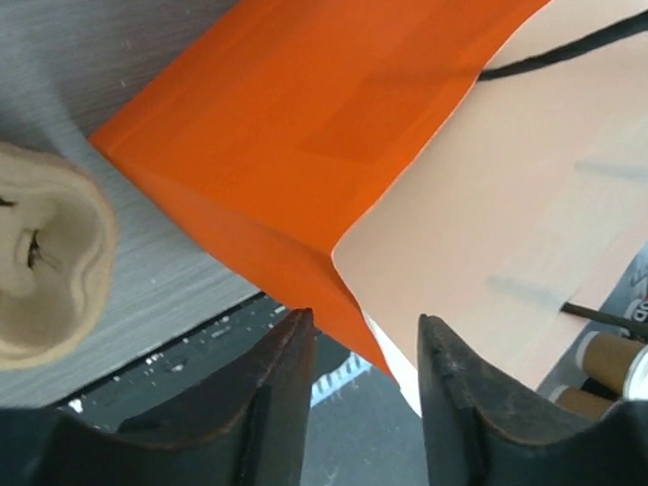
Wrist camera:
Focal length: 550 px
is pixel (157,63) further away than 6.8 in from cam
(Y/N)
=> Y
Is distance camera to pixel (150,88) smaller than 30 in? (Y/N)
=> Y
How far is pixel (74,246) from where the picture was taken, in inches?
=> It's roughly 12 in from the lens.
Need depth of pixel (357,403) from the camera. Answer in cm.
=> Roughly 53 cm from the viewpoint.
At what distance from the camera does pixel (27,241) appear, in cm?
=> 31 cm, roughly.
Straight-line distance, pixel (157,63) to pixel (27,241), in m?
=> About 0.13 m, straight-line.
